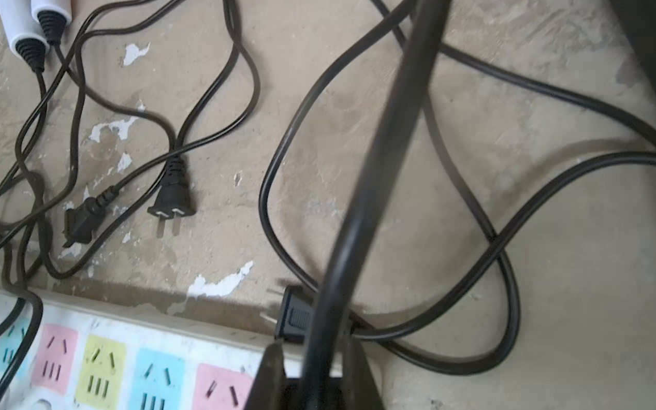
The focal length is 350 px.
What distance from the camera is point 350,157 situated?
0.697 ft

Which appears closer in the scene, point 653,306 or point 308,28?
point 653,306

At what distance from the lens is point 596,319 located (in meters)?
0.166

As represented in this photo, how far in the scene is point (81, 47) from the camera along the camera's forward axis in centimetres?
31.3

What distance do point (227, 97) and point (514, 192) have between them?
0.637ft

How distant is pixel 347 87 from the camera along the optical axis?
0.220 m

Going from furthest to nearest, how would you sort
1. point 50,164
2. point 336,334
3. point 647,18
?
point 50,164
point 647,18
point 336,334

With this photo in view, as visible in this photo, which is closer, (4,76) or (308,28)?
(308,28)

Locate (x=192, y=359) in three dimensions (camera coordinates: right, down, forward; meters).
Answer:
(-0.072, 0.075, 0.189)

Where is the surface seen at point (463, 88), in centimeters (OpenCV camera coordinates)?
(7.6, -6.2, 19.8)

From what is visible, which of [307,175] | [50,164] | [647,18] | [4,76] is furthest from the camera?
[4,76]

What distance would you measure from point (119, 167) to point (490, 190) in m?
0.268

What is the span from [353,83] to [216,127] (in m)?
0.105

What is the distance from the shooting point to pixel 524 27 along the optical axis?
19.3 cm

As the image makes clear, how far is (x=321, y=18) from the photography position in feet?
0.772

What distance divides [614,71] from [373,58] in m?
0.122

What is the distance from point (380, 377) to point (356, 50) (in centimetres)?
17.6

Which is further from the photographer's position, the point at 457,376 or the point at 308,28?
the point at 308,28

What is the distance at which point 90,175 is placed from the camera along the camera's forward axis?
281mm

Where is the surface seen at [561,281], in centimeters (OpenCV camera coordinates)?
(10.5, 3.1, 17.2)

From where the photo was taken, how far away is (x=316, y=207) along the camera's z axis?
0.214 meters

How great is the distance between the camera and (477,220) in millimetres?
185

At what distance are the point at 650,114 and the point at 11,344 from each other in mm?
393
